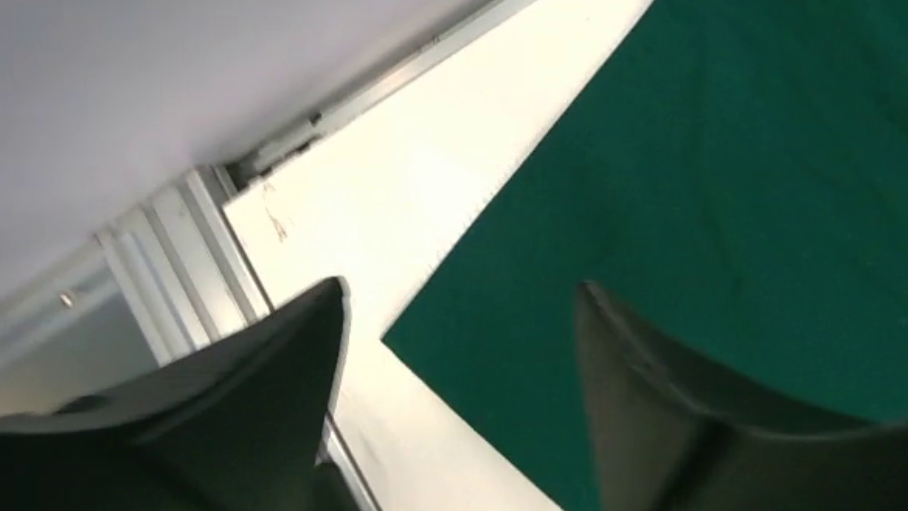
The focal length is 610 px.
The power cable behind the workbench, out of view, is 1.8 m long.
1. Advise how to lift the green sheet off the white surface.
Pinch an edge and lift gently
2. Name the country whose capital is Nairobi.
Kenya
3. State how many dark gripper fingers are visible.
Two
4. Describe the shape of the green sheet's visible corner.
It is a sharp, roughly square corner with straight edges.
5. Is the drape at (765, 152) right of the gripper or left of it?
right
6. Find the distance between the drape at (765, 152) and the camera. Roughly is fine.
about 29 cm
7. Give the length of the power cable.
The power cable is 1.8 m long.
